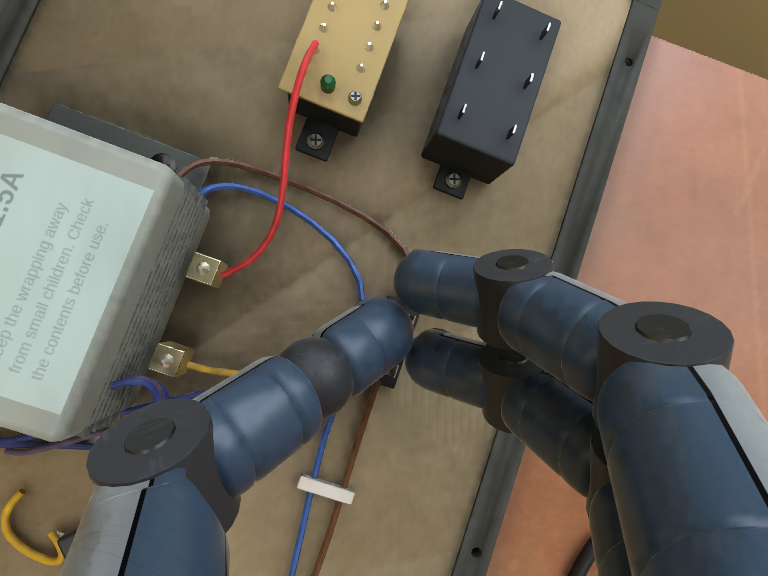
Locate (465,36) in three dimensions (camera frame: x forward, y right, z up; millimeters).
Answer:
(160, 27, 83)

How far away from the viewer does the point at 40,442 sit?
0.457 ft

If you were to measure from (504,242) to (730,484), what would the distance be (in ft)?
0.41

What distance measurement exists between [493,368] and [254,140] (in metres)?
0.11

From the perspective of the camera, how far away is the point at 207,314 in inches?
5.98

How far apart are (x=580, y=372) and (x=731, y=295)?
16.0 centimetres

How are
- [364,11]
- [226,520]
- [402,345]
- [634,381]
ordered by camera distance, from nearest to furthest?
1. [634,381]
2. [226,520]
3. [402,345]
4. [364,11]

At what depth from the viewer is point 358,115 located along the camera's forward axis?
14.1 centimetres

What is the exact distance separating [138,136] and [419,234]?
0.09 meters

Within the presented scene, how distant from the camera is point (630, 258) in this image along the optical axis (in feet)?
0.62

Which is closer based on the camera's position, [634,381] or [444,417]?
[634,381]

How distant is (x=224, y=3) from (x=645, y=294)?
185 mm

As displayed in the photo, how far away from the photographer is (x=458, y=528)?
158 mm

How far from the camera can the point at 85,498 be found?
0.471ft

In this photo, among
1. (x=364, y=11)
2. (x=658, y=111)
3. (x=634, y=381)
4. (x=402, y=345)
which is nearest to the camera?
(x=634, y=381)

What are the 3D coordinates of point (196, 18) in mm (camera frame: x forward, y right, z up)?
(157, -61, 88)

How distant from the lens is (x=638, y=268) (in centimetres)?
19.0

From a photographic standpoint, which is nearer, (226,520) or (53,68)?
(226,520)

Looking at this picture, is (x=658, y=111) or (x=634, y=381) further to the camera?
(x=658, y=111)

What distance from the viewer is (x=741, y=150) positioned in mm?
200

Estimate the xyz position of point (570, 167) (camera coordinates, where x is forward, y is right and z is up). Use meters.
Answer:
(0.173, 0.066, 0.043)

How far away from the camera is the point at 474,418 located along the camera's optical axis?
162 millimetres

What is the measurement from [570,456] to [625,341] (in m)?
0.03
